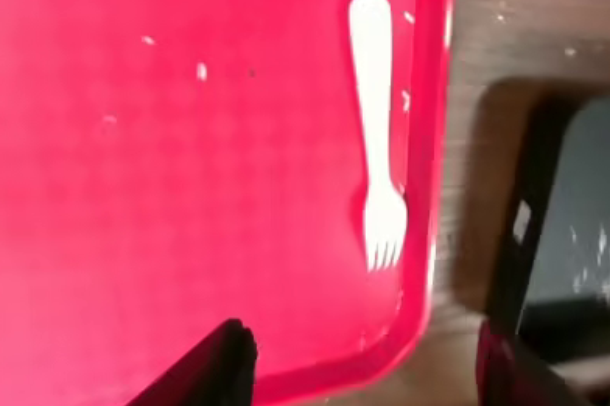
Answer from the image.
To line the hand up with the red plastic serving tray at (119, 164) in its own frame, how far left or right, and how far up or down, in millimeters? 116 to the left, 31 down
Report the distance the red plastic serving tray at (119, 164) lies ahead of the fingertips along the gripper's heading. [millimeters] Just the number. 143
